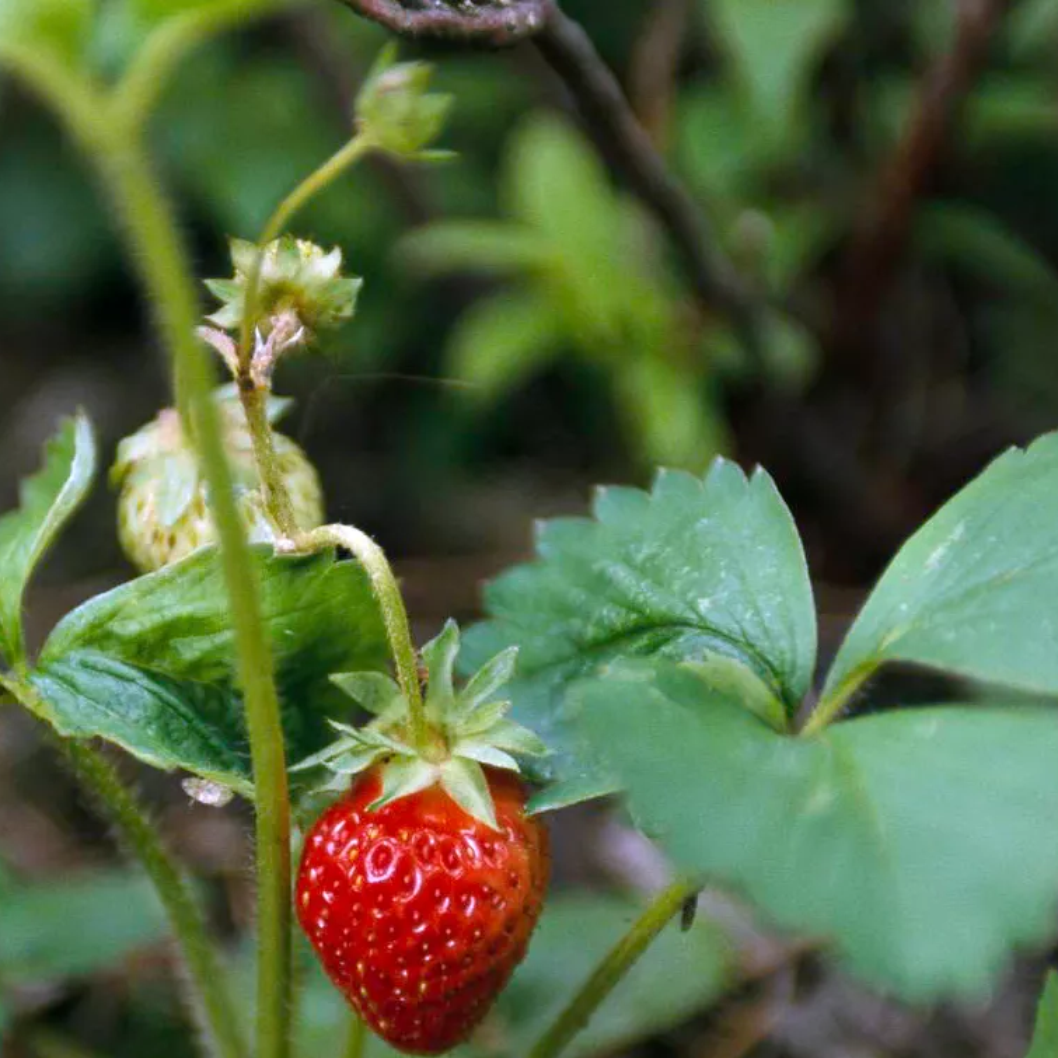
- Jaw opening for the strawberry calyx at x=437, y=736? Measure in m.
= 0.017
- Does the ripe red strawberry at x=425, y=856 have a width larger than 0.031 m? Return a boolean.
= False
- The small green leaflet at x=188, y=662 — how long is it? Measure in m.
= 0.026
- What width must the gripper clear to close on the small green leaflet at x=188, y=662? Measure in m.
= 0.018
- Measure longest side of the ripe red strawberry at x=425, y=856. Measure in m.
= 0.031
